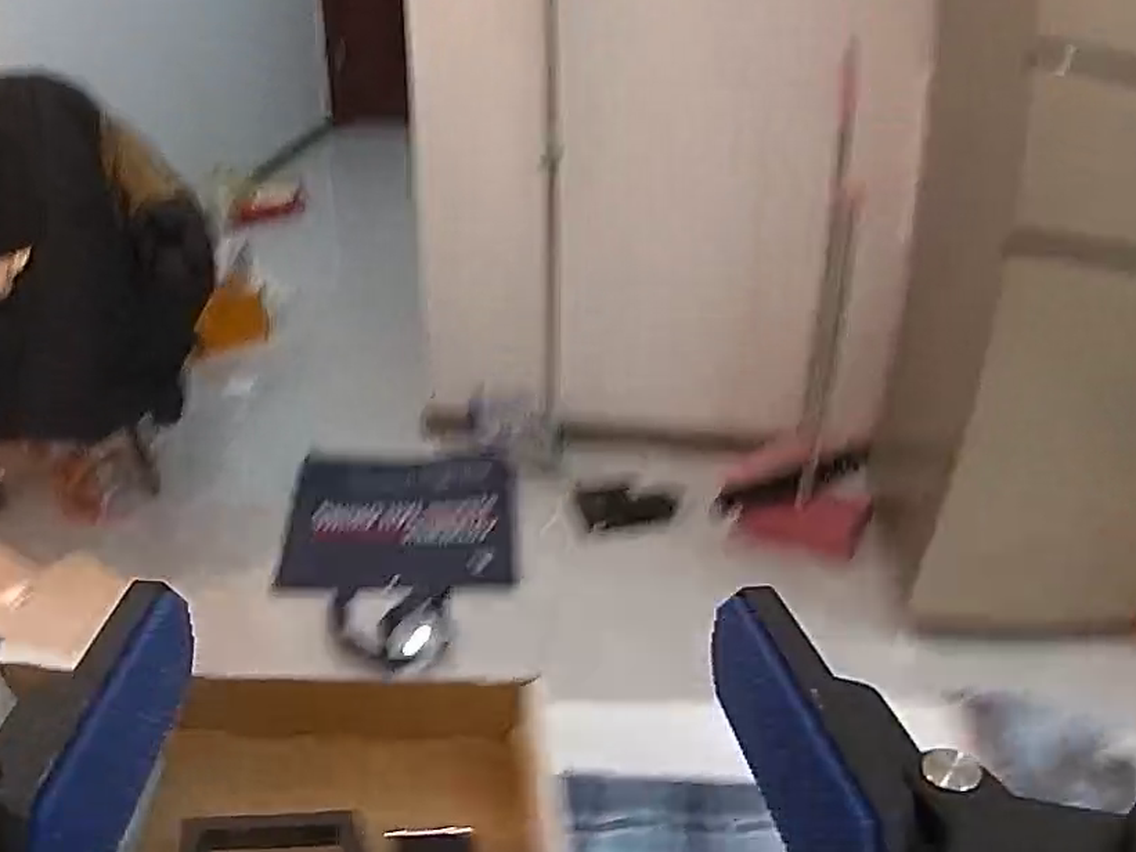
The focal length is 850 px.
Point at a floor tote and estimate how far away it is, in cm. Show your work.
Location: (399, 520)
Opposite edges: (286, 523), (515, 525)
Size in pixels = sqrt((515 - 286)**2 + (525 - 523)**2) = 229 px
True size ~ 43.9 cm
Depth = focal length * true size / size in pixels = 850 * 43.9 / 229 = 162.9 cm
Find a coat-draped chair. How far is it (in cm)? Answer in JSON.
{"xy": [18, 264], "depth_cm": 125.2}
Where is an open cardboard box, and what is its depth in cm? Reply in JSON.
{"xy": [310, 733], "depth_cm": 33.2}
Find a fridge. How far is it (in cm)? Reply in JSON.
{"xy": [1125, 69], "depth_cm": 74.8}
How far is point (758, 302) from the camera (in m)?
1.525
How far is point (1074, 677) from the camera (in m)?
1.080
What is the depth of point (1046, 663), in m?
1.122
